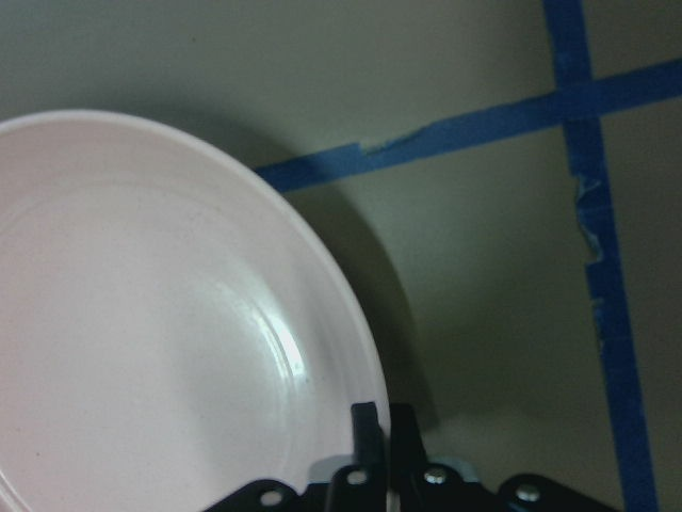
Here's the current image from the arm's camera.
Find the depth of the spot at 350,272. Answer in cm.
=> 16.3cm.
Is distance camera to the spot at 652,89 smaller than 10cm?
=> No.
What is the depth value of the spot at 460,101, in cm?
=> 14.8cm.
How far back from the lens is the spot at 39,331, in cm?
=> 18.7cm.
